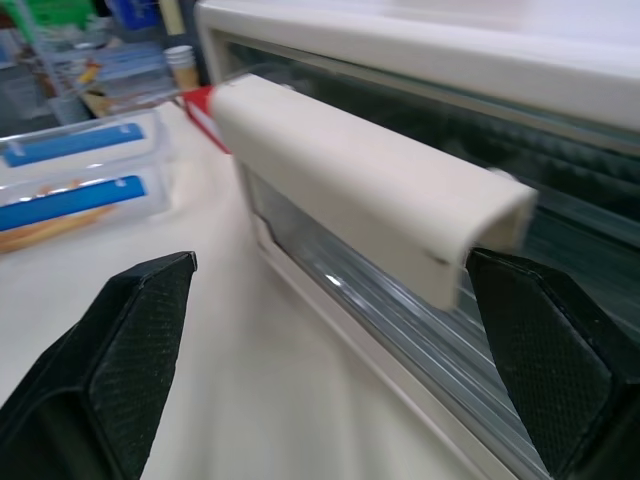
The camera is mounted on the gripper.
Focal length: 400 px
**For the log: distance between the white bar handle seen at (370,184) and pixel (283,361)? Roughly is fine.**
Approximately 180 mm.

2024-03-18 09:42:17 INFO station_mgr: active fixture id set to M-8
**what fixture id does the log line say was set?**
the fixture id was set to M-8.

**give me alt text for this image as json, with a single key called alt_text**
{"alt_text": "black gripper fingers near a cream-colored handle on a glass door, with clear plastic containers on a white surface to the left"}

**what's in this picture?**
a close-up of a wide off-white handle on a glass-fronted appliance, with black gripper fingers on either side and some clear plastic containers on the white surface to the left.

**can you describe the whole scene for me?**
two black textured gripper fingers frame the view, with the right one close to a chunky cream handle on a glass door with a white frame. to the left is a pale surface holding clear plastic containers with blue strips on them. the background is a blurry clutter of items, including something bright green and something red.

